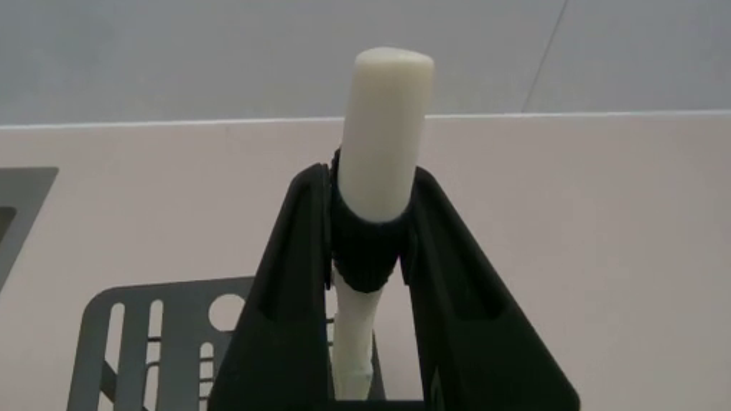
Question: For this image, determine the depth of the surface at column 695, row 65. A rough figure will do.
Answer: I'd estimate 22 inches.

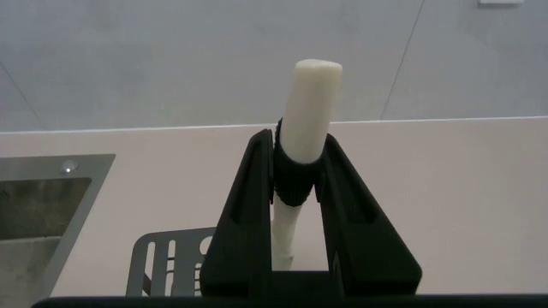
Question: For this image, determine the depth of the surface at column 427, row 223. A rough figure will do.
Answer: I'd estimate 16 inches.

